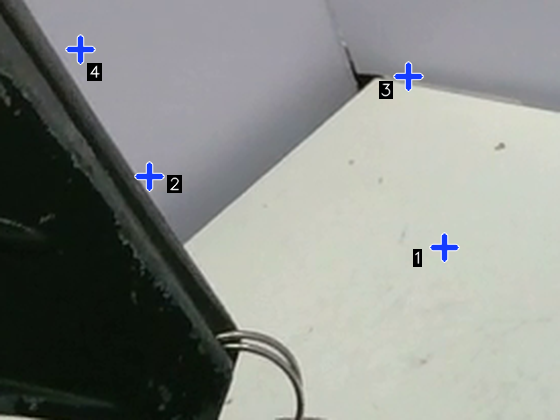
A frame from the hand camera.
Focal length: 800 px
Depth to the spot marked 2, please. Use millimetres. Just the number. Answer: 758
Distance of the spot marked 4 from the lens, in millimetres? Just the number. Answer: 672
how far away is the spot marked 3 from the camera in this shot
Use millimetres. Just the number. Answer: 843
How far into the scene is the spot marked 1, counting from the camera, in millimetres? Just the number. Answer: 611
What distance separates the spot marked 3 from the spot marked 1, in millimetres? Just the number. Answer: 286
